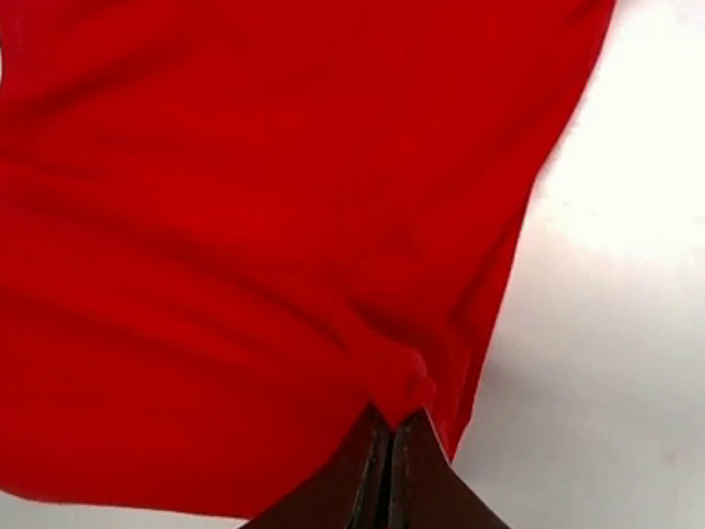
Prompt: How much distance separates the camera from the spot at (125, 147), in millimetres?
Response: 317 mm

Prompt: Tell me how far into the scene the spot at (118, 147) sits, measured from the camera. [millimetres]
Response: 318 mm

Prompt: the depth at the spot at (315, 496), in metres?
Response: 0.092 m

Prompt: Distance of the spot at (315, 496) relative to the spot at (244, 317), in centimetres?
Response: 20.8 cm

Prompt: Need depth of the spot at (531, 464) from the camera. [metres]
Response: 0.291 m

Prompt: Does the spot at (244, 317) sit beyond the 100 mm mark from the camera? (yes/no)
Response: yes

